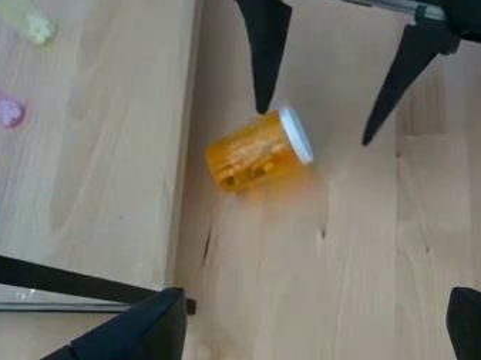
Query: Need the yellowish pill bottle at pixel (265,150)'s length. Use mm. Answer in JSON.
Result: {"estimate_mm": 69}
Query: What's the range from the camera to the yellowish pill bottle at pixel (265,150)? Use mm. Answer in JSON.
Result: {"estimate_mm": 314}
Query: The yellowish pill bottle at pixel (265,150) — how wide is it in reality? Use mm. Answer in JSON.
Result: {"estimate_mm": 41}
